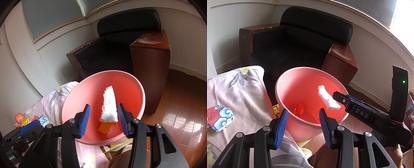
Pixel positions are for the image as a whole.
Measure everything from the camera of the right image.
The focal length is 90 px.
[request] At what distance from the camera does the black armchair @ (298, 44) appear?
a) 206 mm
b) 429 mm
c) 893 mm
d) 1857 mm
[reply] c)
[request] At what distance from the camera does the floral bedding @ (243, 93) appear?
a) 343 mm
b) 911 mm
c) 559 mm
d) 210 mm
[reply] d)
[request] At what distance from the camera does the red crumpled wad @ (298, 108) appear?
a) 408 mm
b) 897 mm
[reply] a)
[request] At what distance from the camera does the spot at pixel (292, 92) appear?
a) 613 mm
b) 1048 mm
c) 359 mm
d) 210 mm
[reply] c)
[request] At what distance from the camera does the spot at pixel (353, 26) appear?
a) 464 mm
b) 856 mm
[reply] b)
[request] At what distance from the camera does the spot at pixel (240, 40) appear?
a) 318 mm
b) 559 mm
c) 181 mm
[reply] b)
